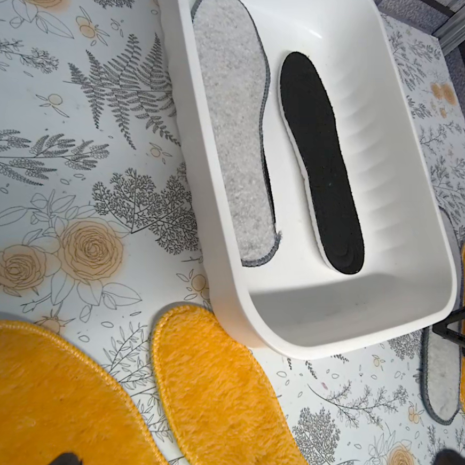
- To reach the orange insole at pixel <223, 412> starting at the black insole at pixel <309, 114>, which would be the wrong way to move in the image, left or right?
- right
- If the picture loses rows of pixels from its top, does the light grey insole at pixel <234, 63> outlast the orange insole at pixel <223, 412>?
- no
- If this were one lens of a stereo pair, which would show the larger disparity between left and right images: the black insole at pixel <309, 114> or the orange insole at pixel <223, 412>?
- the orange insole
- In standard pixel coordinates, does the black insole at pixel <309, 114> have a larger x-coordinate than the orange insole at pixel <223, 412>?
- yes
